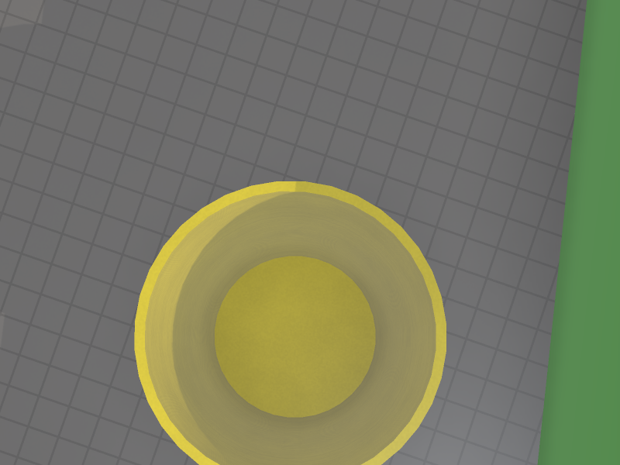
### In this picture, how far from the camera is the point at (593, 421)?
19.2 inches.

### Is the point at (415, 339) or is the cup at (290, 330) the farther one from the camera?
The cup at (290, 330).

### Checking: how far is the point at (89, 87) from my camera right now?
23.6 inches.

### How far is the point at (326, 358) from me, looking through this camera?
23.2 inches.

### Guess how far the point at (421, 204) is from the lens.
23.5 inches.

### Say whether the point at (237, 313) is located less than 10 inches from the camera that shot this.
No.

### Tell me if the point at (324, 463) is nearer to the camera than 8 inches.
No.

### Find the real distance, not the image one, between the cup at (290, 330) and the point at (324, 463).
3.8 inches.

